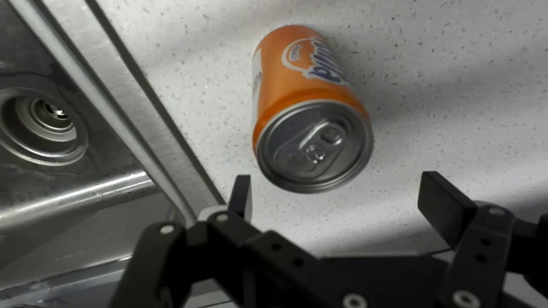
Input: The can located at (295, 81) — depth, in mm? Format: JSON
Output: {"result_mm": 139}
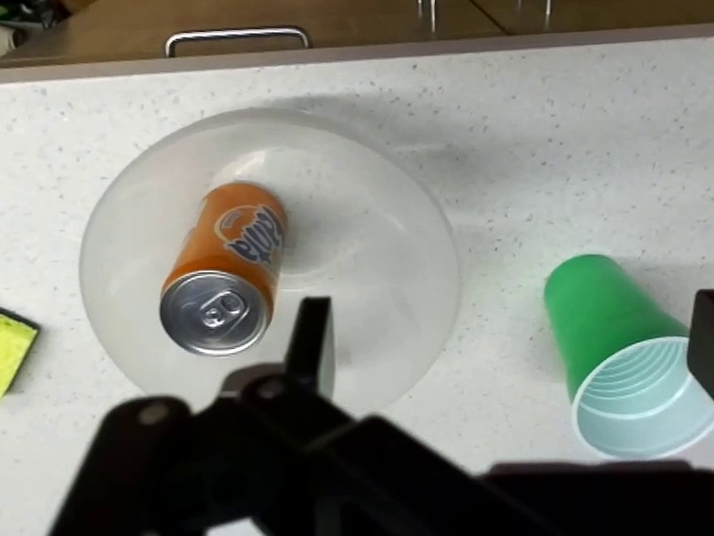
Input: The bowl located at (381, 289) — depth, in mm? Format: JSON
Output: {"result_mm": 458}
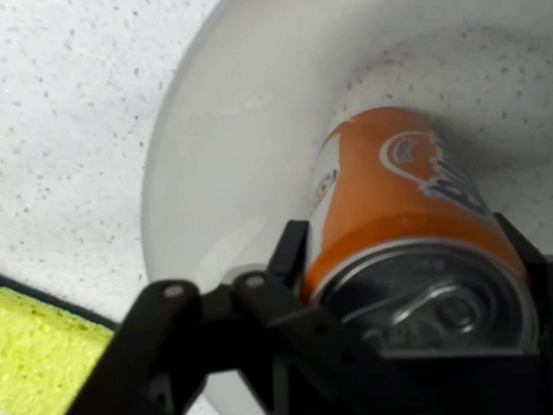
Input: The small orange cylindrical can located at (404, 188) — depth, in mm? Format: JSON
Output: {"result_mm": 133}
